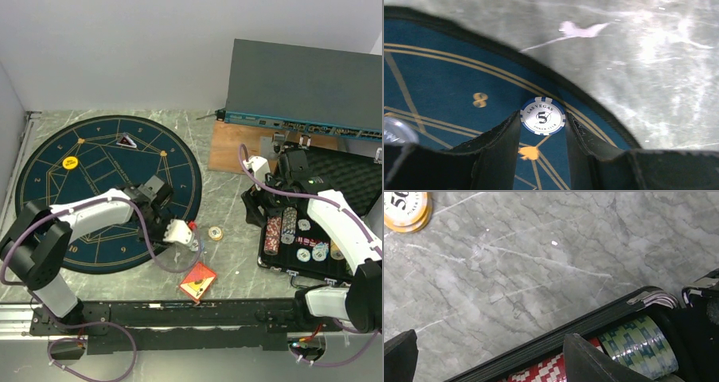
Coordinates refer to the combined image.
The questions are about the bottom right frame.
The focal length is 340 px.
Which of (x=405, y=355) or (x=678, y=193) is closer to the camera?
(x=405, y=355)

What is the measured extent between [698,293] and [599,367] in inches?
4.56

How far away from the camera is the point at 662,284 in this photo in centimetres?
25.1

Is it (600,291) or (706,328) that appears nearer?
(706,328)

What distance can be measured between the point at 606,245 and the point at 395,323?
17.1 centimetres

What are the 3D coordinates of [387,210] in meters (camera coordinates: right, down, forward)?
(-0.116, -0.054, 0.224)

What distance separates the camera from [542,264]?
0.245m

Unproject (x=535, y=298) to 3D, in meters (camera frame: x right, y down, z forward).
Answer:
(-0.013, 0.009, 0.250)

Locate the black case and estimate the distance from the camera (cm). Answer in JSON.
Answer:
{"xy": [539, 348], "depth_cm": 22.8}

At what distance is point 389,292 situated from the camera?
9.67 inches

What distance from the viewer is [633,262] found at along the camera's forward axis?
0.247m

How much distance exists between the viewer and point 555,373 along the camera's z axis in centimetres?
21.8

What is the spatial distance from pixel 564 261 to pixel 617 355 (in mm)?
75

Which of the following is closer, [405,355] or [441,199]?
[405,355]

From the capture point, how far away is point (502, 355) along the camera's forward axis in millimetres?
245

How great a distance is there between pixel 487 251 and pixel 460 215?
32mm

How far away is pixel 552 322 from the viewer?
0.254 meters

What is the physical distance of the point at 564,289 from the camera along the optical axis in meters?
0.249
